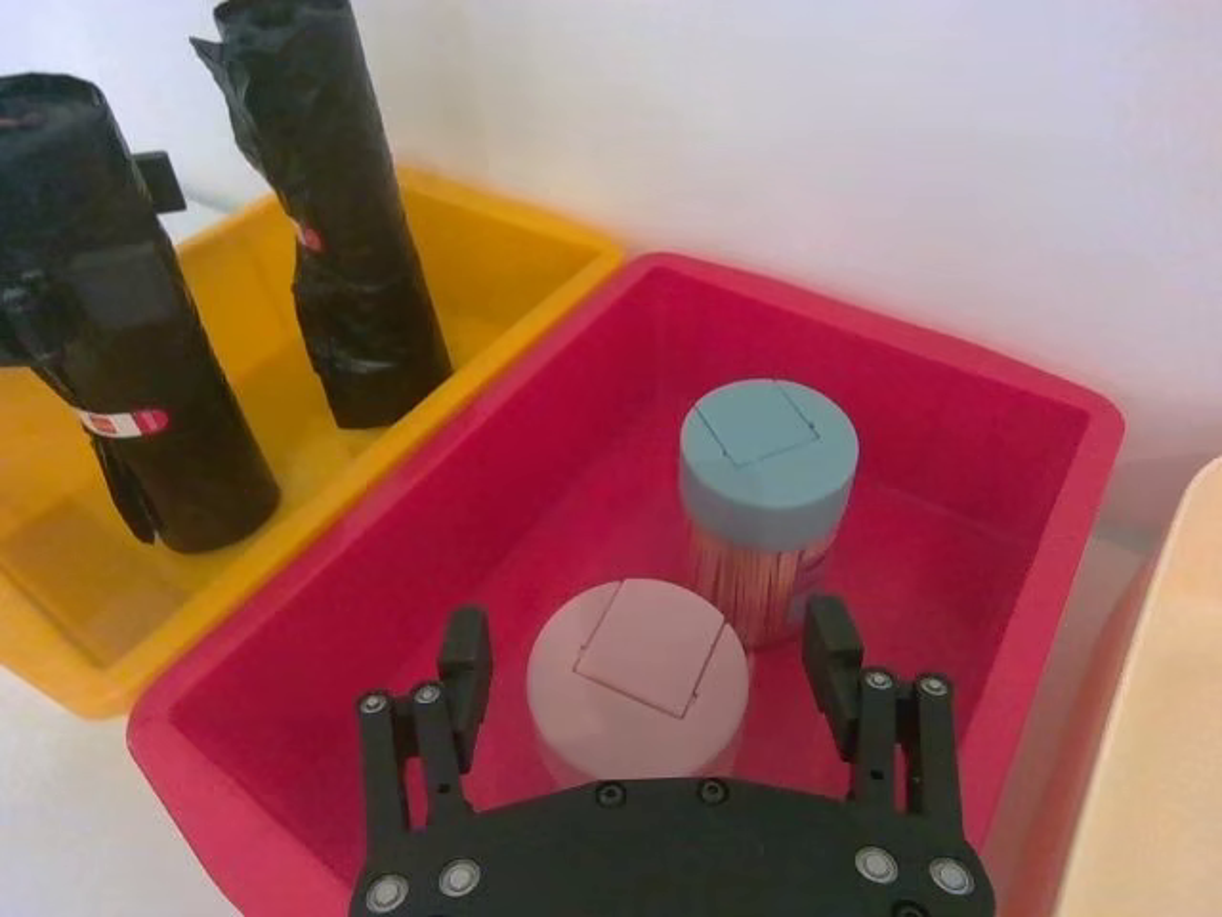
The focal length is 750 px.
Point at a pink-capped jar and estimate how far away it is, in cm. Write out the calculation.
Position in the image: (634, 675)
Endpoints: (527, 679), (749, 679)
Apparent size = 749 - 527 = 222 px
True size ~ 4.9 cm
Distance from the camera = focal length * true size / apparent size = 750 * 4.9 / 222 = 16.6 cm
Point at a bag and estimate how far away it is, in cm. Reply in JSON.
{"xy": [113, 325], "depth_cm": 21.7}
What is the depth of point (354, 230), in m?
0.27
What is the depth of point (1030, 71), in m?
0.21
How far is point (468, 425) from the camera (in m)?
0.24
